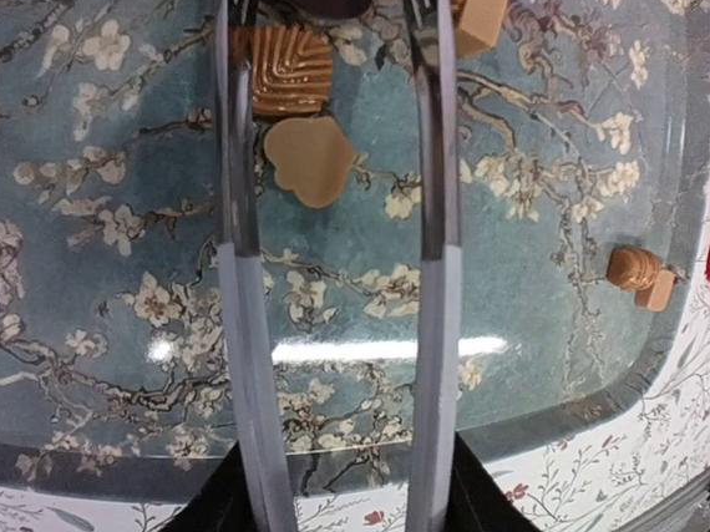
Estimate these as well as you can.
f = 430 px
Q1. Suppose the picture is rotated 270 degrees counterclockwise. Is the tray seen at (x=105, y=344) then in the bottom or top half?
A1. top

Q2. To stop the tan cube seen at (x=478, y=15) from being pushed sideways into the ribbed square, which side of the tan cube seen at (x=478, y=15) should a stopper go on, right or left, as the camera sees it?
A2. left

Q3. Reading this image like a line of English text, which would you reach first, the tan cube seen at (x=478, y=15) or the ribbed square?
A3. the ribbed square

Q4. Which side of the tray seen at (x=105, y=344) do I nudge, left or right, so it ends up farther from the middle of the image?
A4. right

